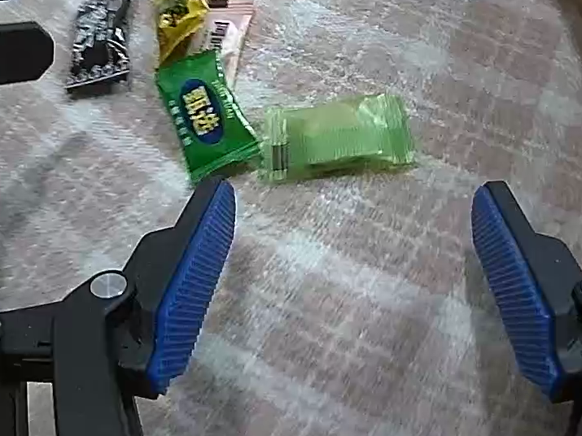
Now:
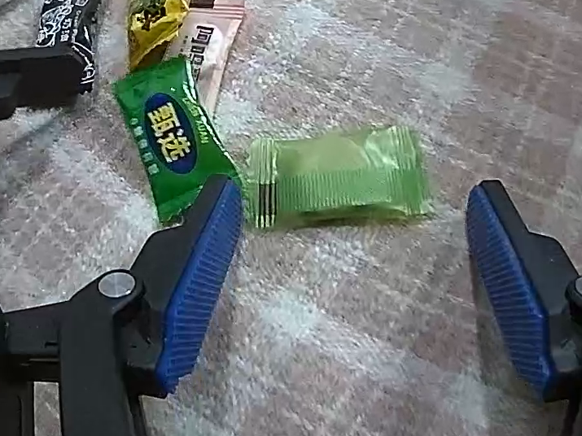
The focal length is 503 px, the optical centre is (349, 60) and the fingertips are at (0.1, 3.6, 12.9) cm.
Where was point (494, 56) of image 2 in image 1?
[467, 34]
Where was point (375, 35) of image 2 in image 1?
[365, 22]
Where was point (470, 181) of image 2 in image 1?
[448, 137]
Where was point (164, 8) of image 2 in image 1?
[187, 7]
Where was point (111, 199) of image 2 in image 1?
[147, 167]
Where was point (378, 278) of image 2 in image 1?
[374, 218]
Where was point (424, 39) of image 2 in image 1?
[407, 24]
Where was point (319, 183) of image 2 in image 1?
[323, 140]
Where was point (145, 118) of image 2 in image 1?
[180, 100]
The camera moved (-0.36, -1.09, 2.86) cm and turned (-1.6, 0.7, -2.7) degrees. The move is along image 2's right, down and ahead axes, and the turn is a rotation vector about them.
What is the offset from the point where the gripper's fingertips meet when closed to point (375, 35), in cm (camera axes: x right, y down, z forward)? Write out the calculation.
Match in image 1: (365, 22)
Lens distortion: small
With the camera's turn undone = (365, 22) rotated by (1.6, -0.7, 2.7) degrees = (361, 9)
Shift in y = 9 − 35 = -26 px
Pixels from centre = 9 − 60 = -51 px
Depth = (focal length × move down − pixels from centre × move ahead) / shift = (503 × (-1.09) − (-51) × 2.86) / (-26) = (-548.27 − (-145.86)) / (-26) = -402.41 / (-26) = 15.5 cm
Right of the camera = (x − centre x) × depth / focal length = (375 − 349) × 15.5 / 503 = 0.8 cm
Down from the camera = (y − centre y) × depth / focal length = (35 − 60) × 15.5 / 503 = -0.8 cm
Offset = (right, down, depth) − fingertips = (0.8, -0.8, 15.5) − (0.1, 3.6, 12.9) = (0.7, -4.4, 2.6) cm
Is that point where the fingertips would close? no
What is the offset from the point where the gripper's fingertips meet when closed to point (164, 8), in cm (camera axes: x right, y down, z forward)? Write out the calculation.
Match in image 1: (187, 7)
Lens distortion: small
With the camera's turn undone = (187, 7) rotated by (1.6, -0.7, 2.7) degrees = (183, -15)
Shift in y = -15 − 8 = -23 px
Pixels from centre = -15 − 60 = -75 px
Depth = (focal length × move down − pixels from centre × move ahead) / shift = (503 × (-1.09) − (-75) × 2.86) / (-23) = (-548.27 − (-214.5)) / (-23) = -333.77 / (-23) = 14.5 cm
Right of the camera ≈ -5.6 cm
Down from the camera ≈ -1.6 cm
Offset = (right, down, depth) − fingertips = (-5.6, -1.6, 14.5) − (0.1, 3.6, 12.9) = (-5.7, -5.2, 1.6) cm
Is that point where the fingertips would close? no
